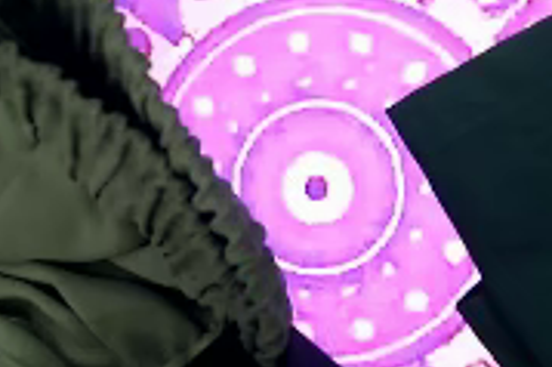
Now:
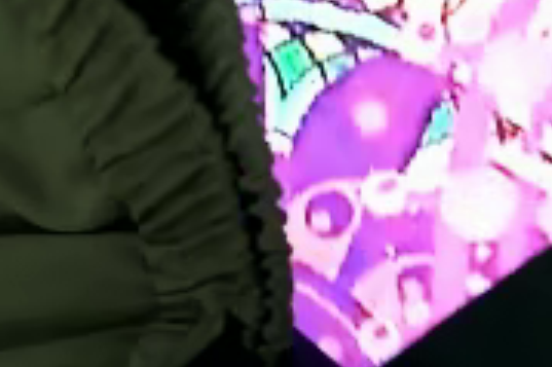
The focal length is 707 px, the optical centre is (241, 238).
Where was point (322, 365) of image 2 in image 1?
on the gripper
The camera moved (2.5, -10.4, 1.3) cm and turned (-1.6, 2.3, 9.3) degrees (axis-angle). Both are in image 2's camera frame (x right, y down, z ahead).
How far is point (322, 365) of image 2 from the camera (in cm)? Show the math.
In image 1: it moves with the camera, so can't triangulate
Depth by eye ≈ 13.6 cm
